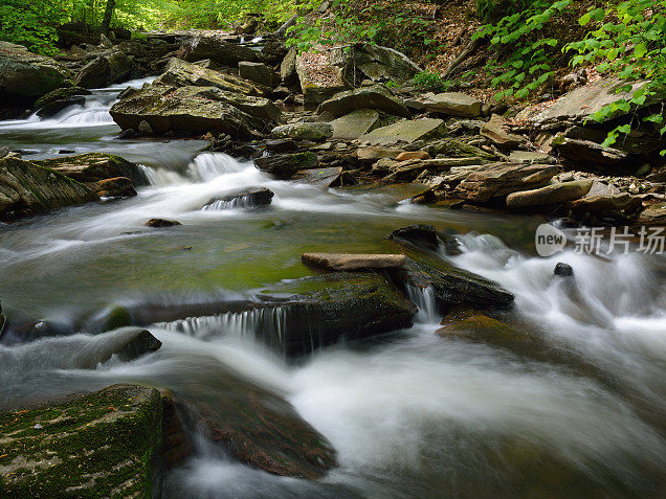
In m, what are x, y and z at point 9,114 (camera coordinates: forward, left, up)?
(13.72, 10.03, 4.21)

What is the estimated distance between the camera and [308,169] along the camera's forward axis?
9.27m

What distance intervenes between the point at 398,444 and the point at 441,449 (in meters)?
0.25

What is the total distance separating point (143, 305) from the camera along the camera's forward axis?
360 cm

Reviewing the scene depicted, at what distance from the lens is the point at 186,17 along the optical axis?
106 feet

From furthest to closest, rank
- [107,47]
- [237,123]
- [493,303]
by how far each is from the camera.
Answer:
[107,47] → [237,123] → [493,303]

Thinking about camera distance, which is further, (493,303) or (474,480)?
(493,303)

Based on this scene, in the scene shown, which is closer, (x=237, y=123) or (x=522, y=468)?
(x=522, y=468)

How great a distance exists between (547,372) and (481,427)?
0.99 m

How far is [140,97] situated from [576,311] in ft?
37.3

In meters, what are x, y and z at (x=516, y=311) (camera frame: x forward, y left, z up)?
(4.33, -1.87, -0.62)

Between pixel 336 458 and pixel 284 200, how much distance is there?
555 cm

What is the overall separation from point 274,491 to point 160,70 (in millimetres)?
20146

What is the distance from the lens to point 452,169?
7855 mm

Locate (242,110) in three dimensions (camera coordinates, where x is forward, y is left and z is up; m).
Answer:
(11.94, 2.49, 3.85)

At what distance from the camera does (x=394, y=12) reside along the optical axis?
14.9 meters

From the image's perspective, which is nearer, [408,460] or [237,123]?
[408,460]

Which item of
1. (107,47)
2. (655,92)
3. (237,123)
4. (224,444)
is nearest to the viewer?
(224,444)

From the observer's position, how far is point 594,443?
8.77 ft

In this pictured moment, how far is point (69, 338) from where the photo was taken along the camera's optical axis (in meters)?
3.17

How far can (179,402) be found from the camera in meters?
2.36

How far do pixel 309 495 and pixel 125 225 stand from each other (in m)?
4.91

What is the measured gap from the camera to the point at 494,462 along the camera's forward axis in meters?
2.46
